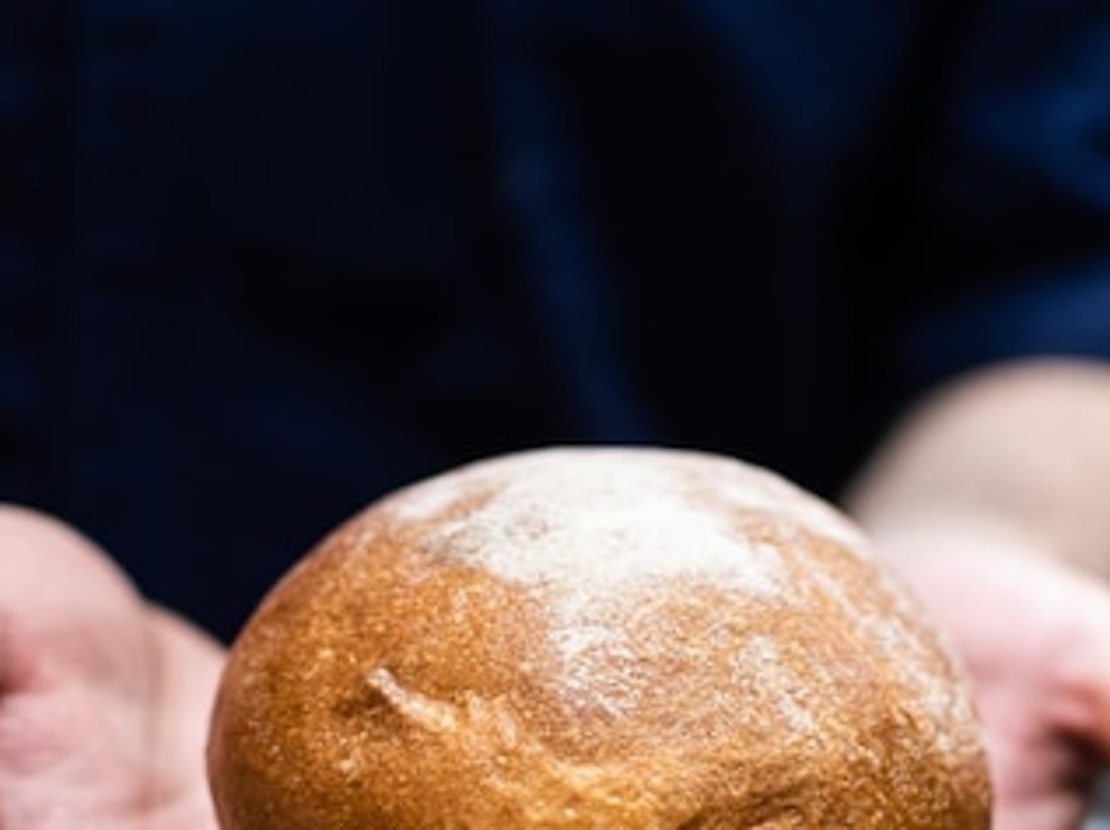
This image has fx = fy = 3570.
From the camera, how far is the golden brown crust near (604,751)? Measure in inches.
24.1 in
